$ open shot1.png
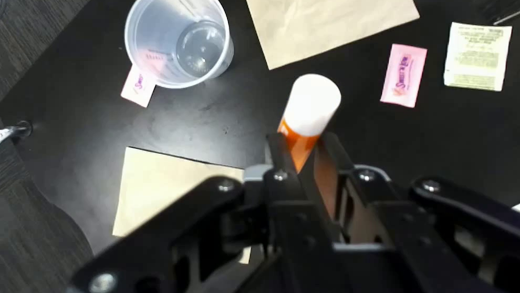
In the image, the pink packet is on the right.
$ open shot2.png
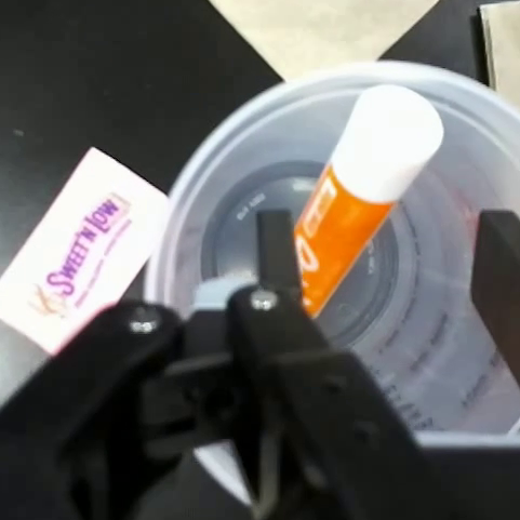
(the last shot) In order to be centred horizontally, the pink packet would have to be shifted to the right.
